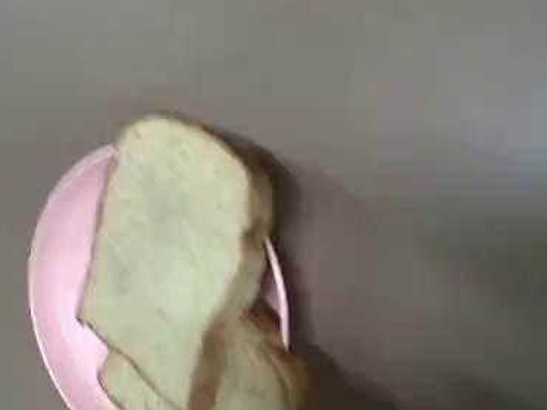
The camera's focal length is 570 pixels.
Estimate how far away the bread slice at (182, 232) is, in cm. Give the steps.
True span ≈ 14.0 cm
Edges: (150, 381), (205, 131)
Apparent span = √((205 − 150)² + (381 − 131)²) = 256 px
Depth = focal length × true span / apparent span = 570 × 14.0 / 256 = 31.2 cm
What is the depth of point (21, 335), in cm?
45.9
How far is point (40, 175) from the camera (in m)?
0.424
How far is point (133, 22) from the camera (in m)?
0.361
